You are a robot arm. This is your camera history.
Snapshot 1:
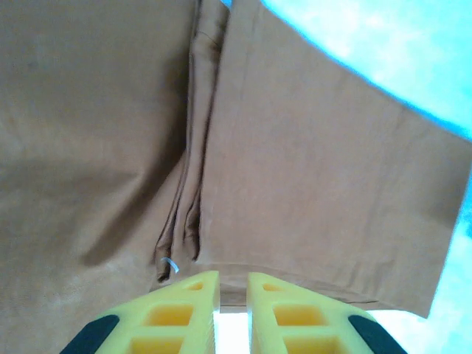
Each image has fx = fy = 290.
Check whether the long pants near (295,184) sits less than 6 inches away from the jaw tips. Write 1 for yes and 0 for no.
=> 0
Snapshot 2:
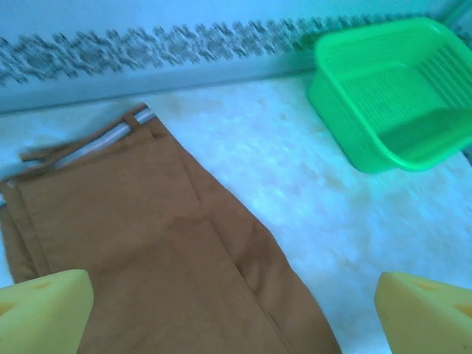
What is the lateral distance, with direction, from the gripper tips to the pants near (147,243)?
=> Left 4.1 inches.
